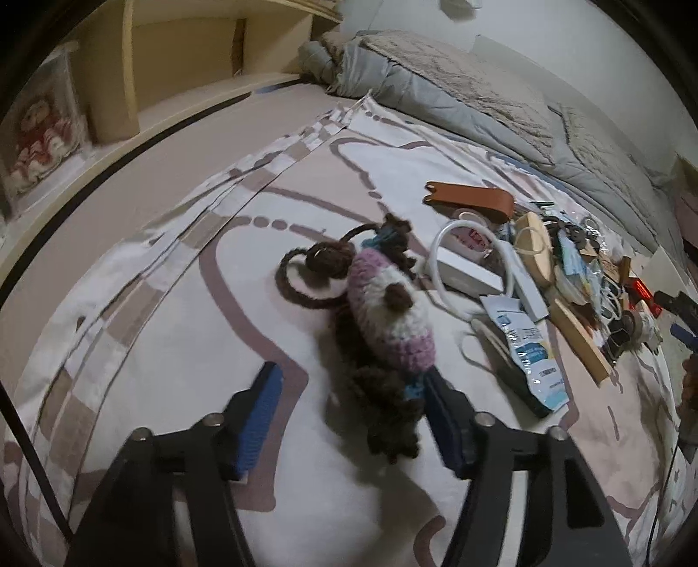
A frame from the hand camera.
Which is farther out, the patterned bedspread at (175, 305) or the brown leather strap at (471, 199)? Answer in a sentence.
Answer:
The brown leather strap is deeper.
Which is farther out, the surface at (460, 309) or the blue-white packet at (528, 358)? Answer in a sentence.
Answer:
The surface at (460, 309) is deeper.
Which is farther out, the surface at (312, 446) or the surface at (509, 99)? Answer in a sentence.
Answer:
The surface at (509, 99) is deeper.
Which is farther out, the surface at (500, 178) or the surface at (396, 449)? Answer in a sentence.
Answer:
The surface at (500, 178) is deeper.
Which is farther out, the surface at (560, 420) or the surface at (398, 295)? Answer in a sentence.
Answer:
The surface at (560, 420) is deeper.
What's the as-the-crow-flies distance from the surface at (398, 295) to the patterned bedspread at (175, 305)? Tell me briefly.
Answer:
Roughly 11.3cm in a straight line.
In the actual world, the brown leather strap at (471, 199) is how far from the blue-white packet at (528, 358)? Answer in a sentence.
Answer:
It's about 18.3cm.
